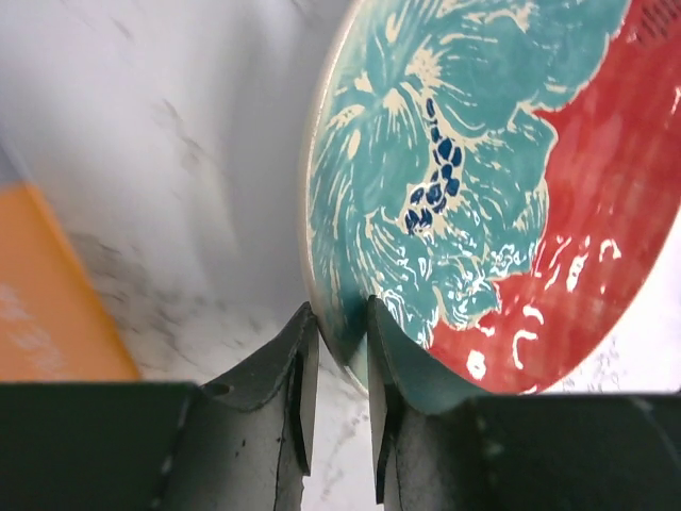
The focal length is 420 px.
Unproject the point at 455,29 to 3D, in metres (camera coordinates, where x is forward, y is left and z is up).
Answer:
(0.143, -0.038, 0.079)

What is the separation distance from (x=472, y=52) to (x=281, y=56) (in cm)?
7.1

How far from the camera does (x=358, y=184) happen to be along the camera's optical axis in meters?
0.139

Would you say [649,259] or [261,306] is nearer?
[261,306]

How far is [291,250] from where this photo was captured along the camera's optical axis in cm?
14.9

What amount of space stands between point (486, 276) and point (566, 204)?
0.173 ft

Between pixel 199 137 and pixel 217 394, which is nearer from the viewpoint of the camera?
pixel 217 394

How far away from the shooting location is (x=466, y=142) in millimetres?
161

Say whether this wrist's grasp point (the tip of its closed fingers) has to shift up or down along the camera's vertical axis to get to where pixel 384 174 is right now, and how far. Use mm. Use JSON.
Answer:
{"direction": "up", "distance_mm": 47}

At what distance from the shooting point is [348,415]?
19.0 cm

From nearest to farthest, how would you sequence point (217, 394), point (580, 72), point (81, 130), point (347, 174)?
point (217, 394), point (81, 130), point (347, 174), point (580, 72)

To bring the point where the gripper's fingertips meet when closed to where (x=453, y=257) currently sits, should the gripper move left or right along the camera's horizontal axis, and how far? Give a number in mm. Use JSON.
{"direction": "right", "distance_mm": 47}

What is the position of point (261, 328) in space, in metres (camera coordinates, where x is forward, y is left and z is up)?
(0.153, 0.031, -0.026)

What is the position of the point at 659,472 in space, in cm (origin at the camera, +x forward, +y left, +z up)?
(3.0, -2.3, -1.6)

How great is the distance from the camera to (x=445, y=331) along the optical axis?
0.183m

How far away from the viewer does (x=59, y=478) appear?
3.0 centimetres

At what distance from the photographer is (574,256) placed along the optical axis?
0.202 meters

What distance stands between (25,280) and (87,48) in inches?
2.34

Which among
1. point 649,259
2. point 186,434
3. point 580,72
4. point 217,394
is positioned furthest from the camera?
point 649,259

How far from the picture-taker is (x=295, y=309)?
15.8 centimetres

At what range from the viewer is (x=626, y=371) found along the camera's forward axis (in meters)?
0.323

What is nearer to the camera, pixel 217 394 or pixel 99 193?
pixel 217 394

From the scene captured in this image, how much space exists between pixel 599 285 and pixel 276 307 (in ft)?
0.521

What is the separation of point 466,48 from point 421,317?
0.339 ft

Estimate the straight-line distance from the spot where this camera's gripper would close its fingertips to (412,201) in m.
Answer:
0.048

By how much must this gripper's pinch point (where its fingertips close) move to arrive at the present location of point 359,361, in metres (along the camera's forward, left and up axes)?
(0.005, -0.006, -0.020)

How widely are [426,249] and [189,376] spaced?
0.100 m
